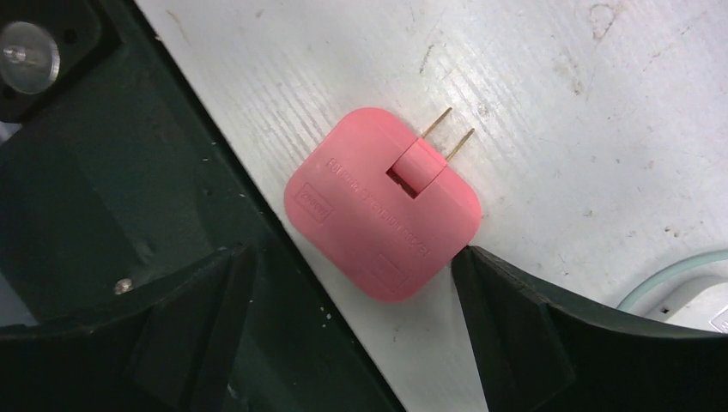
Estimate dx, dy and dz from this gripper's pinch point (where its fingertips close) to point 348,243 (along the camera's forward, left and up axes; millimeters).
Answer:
(-12, 2, 4)

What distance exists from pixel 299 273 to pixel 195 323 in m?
0.068

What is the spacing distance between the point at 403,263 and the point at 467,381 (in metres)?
0.066

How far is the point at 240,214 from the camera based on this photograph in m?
0.163

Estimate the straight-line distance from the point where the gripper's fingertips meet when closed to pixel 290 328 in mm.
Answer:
50

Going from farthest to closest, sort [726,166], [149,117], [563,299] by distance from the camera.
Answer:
1. [149,117]
2. [726,166]
3. [563,299]

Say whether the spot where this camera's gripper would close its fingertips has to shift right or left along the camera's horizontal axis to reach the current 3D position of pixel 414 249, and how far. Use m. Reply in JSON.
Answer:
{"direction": "right", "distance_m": 0.022}

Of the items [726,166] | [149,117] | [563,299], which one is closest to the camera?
[563,299]

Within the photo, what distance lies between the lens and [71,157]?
0.559 ft

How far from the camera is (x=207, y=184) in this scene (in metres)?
0.164

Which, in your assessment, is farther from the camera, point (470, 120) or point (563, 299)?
point (470, 120)

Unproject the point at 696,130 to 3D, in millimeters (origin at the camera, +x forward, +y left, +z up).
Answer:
(134, -122, 27)

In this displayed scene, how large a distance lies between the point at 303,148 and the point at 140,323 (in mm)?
97

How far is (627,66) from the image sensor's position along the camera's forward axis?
0.134 meters

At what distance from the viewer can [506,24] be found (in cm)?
13.8

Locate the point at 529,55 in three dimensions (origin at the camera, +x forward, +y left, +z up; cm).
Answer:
(13.8, -6.3, 5.6)

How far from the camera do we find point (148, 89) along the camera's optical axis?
0.162 metres

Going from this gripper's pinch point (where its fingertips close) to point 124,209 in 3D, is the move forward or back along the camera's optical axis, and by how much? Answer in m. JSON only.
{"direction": "forward", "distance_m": 0.021}

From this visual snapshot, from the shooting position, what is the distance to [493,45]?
0.459 ft

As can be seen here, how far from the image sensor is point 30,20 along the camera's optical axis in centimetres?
15.8

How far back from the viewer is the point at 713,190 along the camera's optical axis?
135mm

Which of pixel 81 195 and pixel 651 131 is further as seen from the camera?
pixel 81 195

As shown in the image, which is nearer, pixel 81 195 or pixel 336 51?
pixel 336 51

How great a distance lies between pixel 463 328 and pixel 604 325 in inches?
3.67

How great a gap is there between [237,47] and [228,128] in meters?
0.033

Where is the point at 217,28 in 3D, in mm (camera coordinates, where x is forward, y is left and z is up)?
(154, 60, 74)

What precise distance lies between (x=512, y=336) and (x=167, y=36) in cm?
17.3
